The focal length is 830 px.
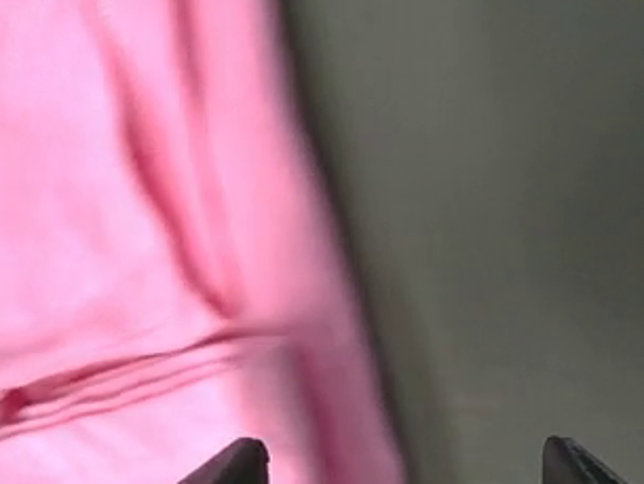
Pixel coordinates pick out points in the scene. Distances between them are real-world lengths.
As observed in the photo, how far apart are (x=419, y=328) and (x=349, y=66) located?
0.062 meters

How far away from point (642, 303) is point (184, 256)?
111 mm

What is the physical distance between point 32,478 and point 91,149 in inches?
3.96

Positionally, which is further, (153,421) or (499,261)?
(153,421)

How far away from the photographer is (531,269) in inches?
6.94

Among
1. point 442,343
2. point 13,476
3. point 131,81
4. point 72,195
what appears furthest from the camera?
point 13,476

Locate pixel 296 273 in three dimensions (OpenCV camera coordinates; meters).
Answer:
(-0.006, 0.008, 0.201)

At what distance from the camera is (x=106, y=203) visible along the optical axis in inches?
8.87

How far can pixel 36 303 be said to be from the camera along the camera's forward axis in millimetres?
250

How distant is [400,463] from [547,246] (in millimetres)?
66

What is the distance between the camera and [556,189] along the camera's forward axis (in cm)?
17.1

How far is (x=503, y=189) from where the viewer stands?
0.178 meters

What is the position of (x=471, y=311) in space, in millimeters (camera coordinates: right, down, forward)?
(34, 16, 186)

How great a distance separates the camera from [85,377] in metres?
0.235

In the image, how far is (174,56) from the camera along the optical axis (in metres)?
0.205

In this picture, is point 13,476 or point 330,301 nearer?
point 330,301

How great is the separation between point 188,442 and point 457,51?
0.117 meters

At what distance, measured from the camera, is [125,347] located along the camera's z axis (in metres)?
0.229

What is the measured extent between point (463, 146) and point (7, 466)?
0.556 ft

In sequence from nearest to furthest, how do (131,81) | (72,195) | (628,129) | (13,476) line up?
(628,129)
(131,81)
(72,195)
(13,476)

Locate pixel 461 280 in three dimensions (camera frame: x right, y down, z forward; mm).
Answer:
(32, 9, 186)

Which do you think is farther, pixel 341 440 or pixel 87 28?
pixel 87 28

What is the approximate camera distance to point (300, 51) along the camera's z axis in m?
0.203
